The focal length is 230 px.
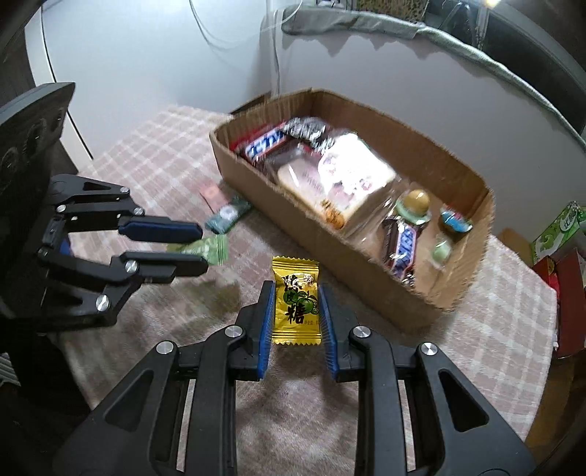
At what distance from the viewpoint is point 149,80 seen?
0.336m

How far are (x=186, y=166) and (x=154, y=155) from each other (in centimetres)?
8.7

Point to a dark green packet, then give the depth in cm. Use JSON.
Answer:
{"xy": [227, 216], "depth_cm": 21.5}

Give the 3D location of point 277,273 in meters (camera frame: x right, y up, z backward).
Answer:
(-0.009, -0.022, -0.119)

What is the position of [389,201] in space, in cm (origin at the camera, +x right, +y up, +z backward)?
(9.9, 3.1, -22.0)

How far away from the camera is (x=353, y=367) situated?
65mm

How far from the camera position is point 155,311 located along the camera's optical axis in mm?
162

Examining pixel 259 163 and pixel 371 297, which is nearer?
pixel 371 297

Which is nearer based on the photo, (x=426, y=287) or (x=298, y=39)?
(x=426, y=287)

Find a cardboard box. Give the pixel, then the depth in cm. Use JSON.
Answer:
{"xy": [366, 264], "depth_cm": 12.7}

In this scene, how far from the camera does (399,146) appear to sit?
0.230 metres

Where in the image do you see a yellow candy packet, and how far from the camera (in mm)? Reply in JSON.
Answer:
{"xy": [296, 302], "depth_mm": 116}

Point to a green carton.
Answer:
(556, 234)

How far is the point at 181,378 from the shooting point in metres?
0.060

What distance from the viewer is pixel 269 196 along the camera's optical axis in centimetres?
17.0

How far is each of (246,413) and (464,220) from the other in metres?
0.260

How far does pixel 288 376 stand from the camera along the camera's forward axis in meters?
0.139

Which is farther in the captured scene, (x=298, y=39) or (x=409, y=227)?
(x=298, y=39)

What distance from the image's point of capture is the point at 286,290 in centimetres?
11.7

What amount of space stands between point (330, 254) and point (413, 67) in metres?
0.573

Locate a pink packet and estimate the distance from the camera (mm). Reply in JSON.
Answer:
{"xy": [212, 192], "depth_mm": 234}

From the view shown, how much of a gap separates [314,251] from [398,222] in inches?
3.09
